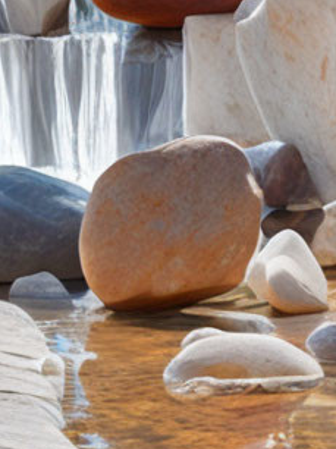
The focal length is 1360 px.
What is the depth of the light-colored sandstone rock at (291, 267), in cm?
468.4
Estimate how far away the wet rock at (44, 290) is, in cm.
496.5
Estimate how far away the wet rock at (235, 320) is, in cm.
440.6
